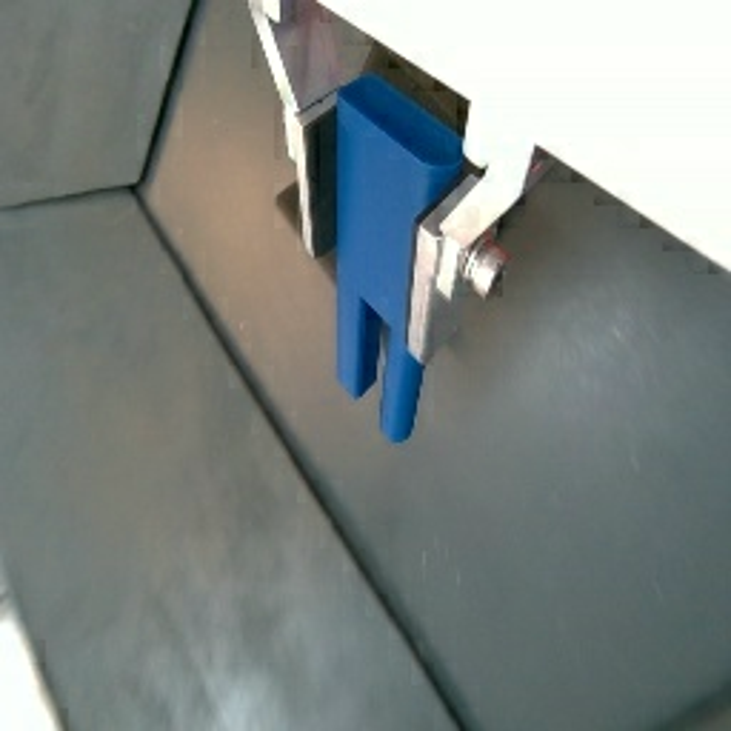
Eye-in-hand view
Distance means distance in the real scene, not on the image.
point (175, 378) to point (458, 115) straight line = 10.7 in
foreground pick, point (421, 95) vs point (175, 378) = Point (421, 95)
farther of point (369, 175) and point (458, 115) = Point (458, 115)
farther one between point (621, 369) and point (109, 47) = Point (109, 47)
viewer distance to point (129, 295) = 15.7 in
